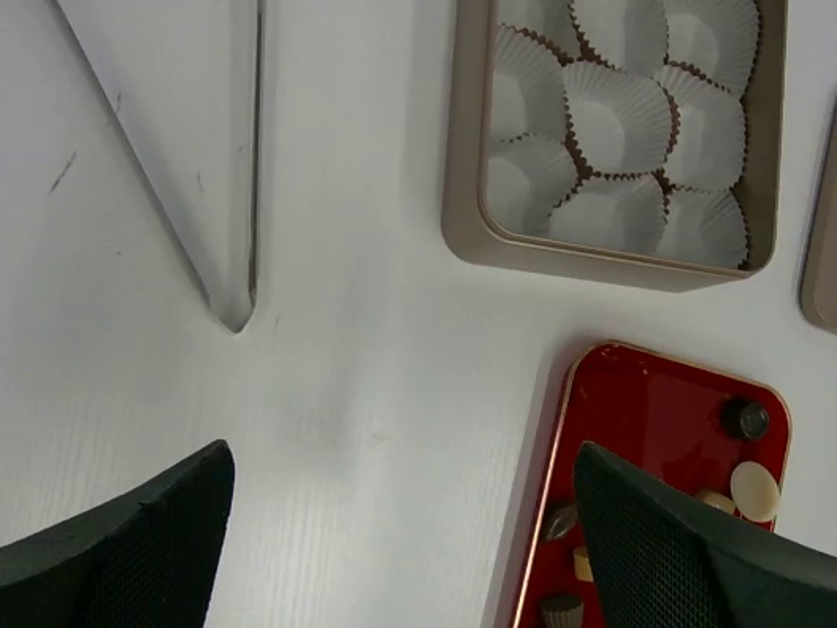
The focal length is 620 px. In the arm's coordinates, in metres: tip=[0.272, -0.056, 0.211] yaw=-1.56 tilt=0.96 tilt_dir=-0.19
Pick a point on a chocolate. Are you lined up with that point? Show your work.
Chocolate: pixel (563, 611)
Going straight down, the gripper lands at: (310, 437)
Offset right in the picture ≈ 0.144 m
Offset up in the picture ≈ -0.102 m
Picture right, in the arm's axes = (cos(yaw), sin(yaw)) = (cos(-1.56), sin(-1.56)) = (0.011, -1.000)
Picture up, in the arm's axes = (-sin(yaw), cos(yaw)) = (1.000, 0.011)
Move = offset right × picture right + offset up × picture up = 0.144 × (0.011, -1.000) + (-0.102) × (1.000, 0.011) = (-0.100, -0.145) m
New position = tip + move = (0.272, -0.056) + (-0.100, -0.145) = (0.172, -0.201) m
Length of the move = √((-0.100)² + (-0.145)²) = 0.176 m
Lined up (within 0.02 m)? 0.176 ≥ 0.02, so no
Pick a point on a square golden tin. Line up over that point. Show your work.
Square golden tin: pixel (471, 143)
Going straight down, the gripper lands at: (310, 437)
Offset right in the picture ≈ 0.078 m
Offset up in the picture ≈ 0.152 m
Picture right, in the arm's axes = (cos(yaw), sin(yaw)) = (cos(-1.56), sin(-1.56)) = (0.011, -1.000)
Picture up, in the arm's axes = (-sin(yaw), cos(yaw)) = (1.000, 0.011)
Move = offset right × picture right + offset up × picture up = 0.078 × (0.011, -1.000) + 0.152 × (1.000, 0.011) = (0.153, -0.076) m
New position = tip + move = (0.272, -0.056) + (0.153, -0.076) = (0.425, -0.132) m
Length of the move = √(0.153² + (-0.076)²) = 0.171 m
Lined up before the move (within 0.02 m)? 0.171 ≥ 0.02, so no
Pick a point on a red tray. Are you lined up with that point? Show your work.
Red tray: pixel (645, 413)
Going straight down, the gripper lands at: (310, 437)
Offset right in the picture ≈ 0.212 m
Offset up in the picture ≈ 0.013 m
Picture right, in the arm's axes = (cos(yaw), sin(yaw)) = (cos(-1.56), sin(-1.56)) = (0.011, -1.000)
Picture up, in the arm's axes = (-sin(yaw), cos(yaw)) = (1.000, 0.011)
Move = offset right × picture right + offset up × picture up = 0.212 × (0.011, -1.000) + 0.013 × (1.000, 0.011) = (0.015, -0.212) m
New position = tip + move = (0.272, -0.056) + (0.015, -0.212) = (0.287, -0.268) m
Length of the move = √(0.015² + (-0.212)²) = 0.213 m
Lined up (within 0.02 m)? 0.213 ≥ 0.02, so no
